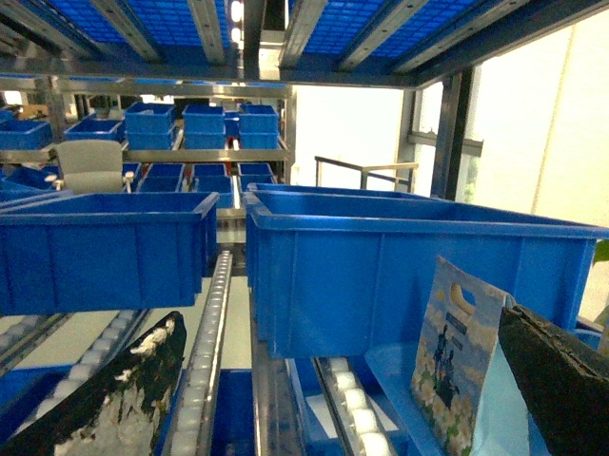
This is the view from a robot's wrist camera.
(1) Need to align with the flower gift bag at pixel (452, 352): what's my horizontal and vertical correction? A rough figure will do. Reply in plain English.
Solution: Getting the TCP in line with the flower gift bag at pixel (452, 352) takes 11 cm right and 19 cm down.
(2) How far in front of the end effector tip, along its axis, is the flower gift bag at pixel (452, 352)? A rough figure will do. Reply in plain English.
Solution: The approach-axis offset between the TCP and the flower gift bag at pixel (452, 352) is 16 cm.
